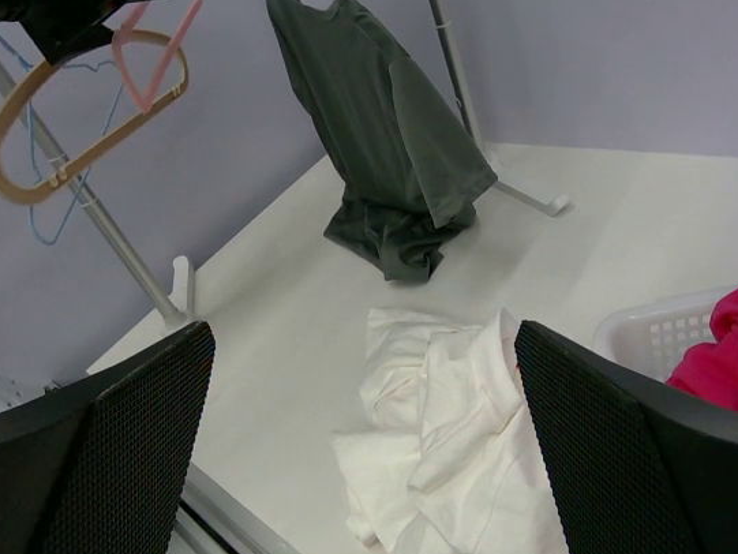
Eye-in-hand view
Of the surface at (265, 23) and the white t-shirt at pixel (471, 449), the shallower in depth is the white t-shirt at pixel (471, 449).
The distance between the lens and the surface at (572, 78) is 77.4 cm.
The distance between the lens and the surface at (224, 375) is 74.0 cm.
